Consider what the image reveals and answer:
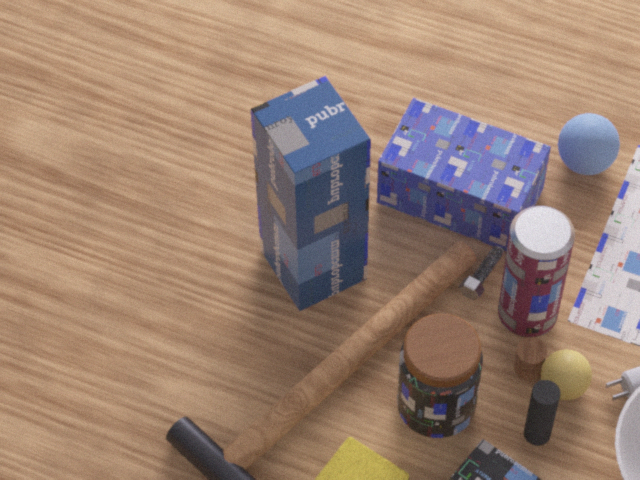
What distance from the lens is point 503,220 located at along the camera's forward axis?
4.805 feet

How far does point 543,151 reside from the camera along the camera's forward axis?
58.32 inches

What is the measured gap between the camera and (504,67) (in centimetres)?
162.0

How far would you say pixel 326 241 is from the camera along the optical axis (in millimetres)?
1399

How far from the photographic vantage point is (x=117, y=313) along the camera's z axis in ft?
4.822

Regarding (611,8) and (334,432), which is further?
(611,8)

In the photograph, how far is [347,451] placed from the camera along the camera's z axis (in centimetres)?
135.8

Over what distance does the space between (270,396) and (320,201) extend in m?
0.188

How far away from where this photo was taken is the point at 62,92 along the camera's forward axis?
1608 millimetres

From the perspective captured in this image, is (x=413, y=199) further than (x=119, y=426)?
Yes

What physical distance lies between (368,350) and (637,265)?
26.4cm

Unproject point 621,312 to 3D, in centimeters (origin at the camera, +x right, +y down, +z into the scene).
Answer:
(26.7, 6.4, 146.5)

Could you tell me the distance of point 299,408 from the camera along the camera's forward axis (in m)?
1.391

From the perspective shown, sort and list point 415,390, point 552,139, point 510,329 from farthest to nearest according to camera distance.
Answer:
point 552,139 → point 510,329 → point 415,390

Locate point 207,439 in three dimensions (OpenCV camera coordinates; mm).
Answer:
(-93, 165, 1374)

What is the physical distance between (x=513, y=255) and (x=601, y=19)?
15.41 inches

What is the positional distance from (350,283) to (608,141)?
270 millimetres
